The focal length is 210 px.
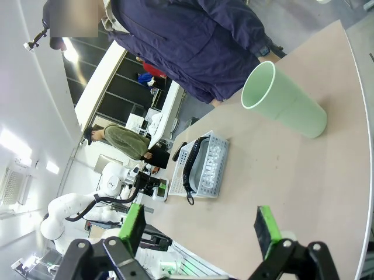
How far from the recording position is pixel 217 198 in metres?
0.626

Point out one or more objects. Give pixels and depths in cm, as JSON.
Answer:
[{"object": "pale green cup", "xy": [285, 102], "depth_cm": 30.0}, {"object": "person", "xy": [193, 40], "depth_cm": 66.6}, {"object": "tan table", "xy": [327, 187], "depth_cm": 29.8}, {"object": "white basket", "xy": [224, 152], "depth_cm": 67.1}]

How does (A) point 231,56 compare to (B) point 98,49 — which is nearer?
(A) point 231,56

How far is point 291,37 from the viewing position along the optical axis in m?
1.901

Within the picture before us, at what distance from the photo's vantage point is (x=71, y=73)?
5.194m

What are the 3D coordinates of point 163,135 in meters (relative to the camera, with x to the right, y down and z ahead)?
(-0.241, -0.090, 2.077)

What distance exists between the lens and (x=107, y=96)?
19.366 feet

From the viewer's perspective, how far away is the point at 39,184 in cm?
335.9

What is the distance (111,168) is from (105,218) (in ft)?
4.793

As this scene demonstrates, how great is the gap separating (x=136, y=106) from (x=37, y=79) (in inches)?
157.18

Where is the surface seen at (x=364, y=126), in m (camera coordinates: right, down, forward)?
(0.288, -0.030, 0.258)

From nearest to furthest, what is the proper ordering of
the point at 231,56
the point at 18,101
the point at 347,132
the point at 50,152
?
the point at 347,132, the point at 231,56, the point at 18,101, the point at 50,152

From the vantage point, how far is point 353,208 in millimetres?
235

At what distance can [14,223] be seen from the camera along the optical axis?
7.911 ft

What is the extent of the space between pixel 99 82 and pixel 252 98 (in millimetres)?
6288

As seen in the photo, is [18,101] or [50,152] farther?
[50,152]

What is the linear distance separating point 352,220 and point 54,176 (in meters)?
5.389

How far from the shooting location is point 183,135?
124.7cm
